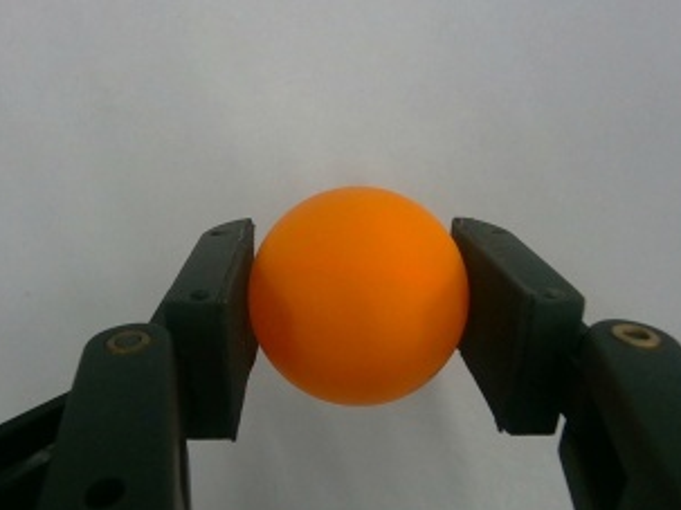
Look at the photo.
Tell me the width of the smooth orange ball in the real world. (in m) 0.042
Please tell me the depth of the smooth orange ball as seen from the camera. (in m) 0.088
